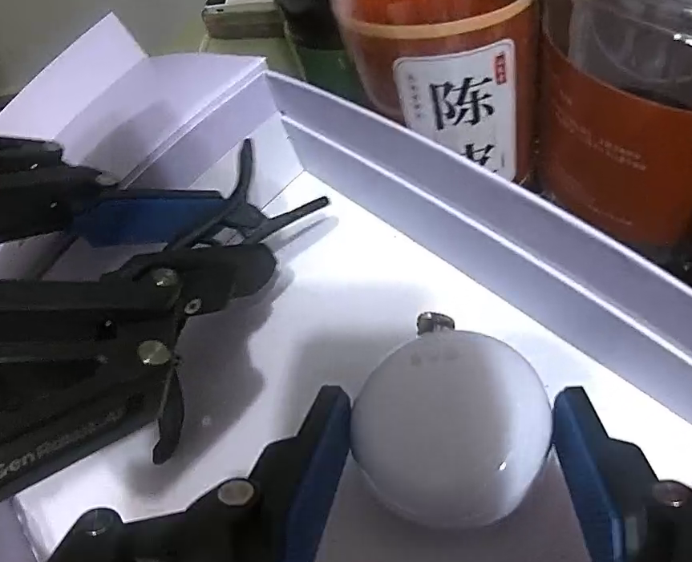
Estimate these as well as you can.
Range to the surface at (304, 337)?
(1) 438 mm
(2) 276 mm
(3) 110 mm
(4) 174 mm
(4)
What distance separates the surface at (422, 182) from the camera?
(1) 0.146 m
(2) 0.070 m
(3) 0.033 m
(1)
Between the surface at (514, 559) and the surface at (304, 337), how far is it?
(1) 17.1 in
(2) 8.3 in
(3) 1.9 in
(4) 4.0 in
(4)
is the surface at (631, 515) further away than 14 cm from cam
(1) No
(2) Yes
(1)
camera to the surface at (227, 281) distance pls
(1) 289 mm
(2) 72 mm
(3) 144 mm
(3)
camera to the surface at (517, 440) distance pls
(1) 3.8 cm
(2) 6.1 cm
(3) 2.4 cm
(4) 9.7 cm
(4)
